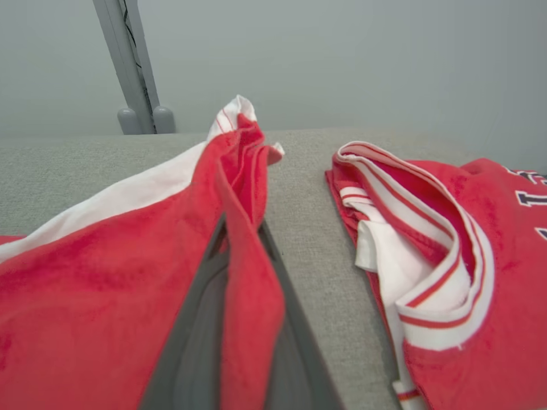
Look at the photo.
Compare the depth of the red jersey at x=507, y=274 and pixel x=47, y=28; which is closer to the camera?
Going with the red jersey at x=507, y=274.
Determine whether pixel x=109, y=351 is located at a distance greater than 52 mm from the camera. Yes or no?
Yes.
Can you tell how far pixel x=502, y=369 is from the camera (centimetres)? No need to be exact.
I'd estimate 14 cm.
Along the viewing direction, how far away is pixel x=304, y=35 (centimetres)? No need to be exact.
Depth: 47 cm.
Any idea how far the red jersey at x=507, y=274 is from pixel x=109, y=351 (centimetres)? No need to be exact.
It's about 22 cm.
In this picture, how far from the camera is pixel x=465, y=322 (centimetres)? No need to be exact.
I'd say 14 cm.
